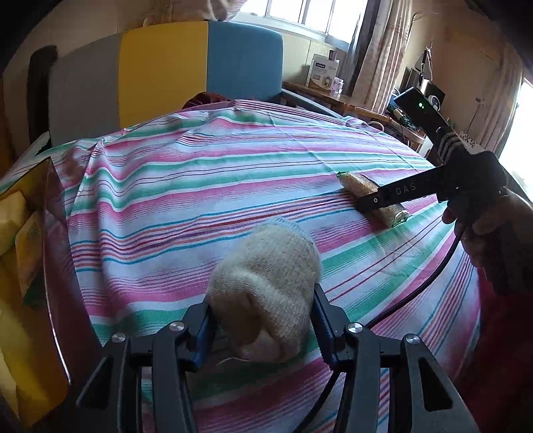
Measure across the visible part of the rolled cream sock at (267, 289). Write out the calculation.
Real size ≈ 5.4 cm
Edges: (205, 291), (314, 289)
Apparent size = √((314 - 205)² + (291 - 289)²) = 109 px
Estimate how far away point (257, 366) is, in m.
0.098
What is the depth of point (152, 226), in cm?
15.6
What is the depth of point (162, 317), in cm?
10.3
